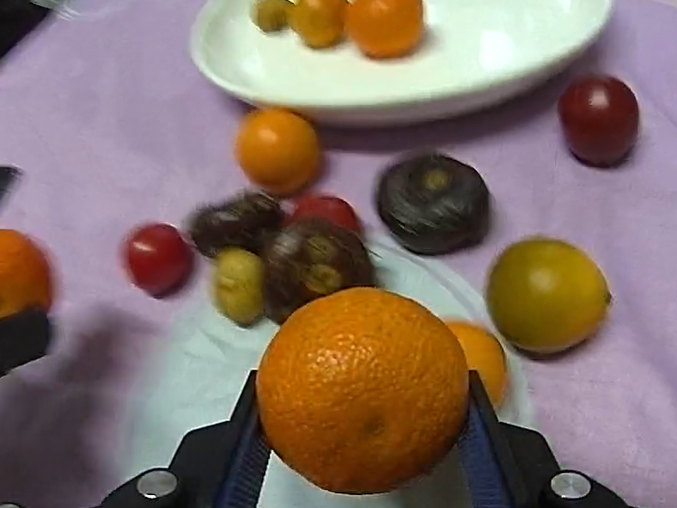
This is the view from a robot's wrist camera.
Q1. Sliding the orange near <360, 376> toward the red tomato near <155, 248>? Push it right or left, as the camera sees it?
(a) right
(b) left
A1. b

Q2. Which way would a fan aimed from the orange near <360, 376> at the red tomato near <155, 248> push the air, left or right as seen by the camera?
(a) right
(b) left
A2. b

